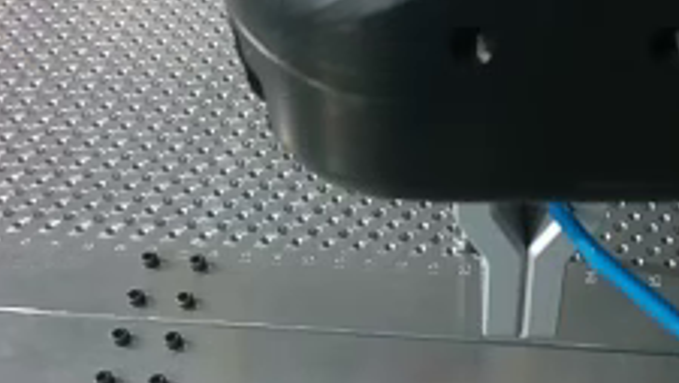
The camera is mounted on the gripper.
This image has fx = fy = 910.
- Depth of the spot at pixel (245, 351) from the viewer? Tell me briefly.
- Maybe 21.2 inches.
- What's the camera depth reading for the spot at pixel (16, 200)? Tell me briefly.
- The camera is 25.3 inches from the spot at pixel (16, 200).
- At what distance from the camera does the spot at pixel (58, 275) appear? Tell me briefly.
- Its depth is about 23.3 inches.
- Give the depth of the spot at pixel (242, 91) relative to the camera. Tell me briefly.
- Looks like 28.0 inches.
